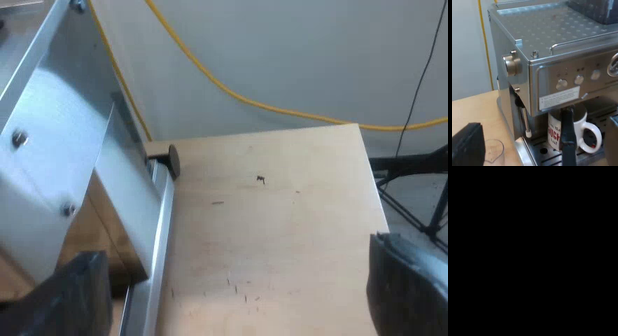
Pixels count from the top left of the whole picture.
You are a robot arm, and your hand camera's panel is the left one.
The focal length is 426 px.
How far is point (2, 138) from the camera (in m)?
0.250
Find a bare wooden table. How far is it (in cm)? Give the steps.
Location: (279, 231)
Edges: (173, 230), (387, 230)
Span in pixels = 387 − 173 = 214 px
Actual span ≈ 28.1 cm
Depth = focal length × actual span / span in pixels = 426 × 28.1 / 214 = 55.9 cm
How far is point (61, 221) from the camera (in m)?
0.308
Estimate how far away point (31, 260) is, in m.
0.269
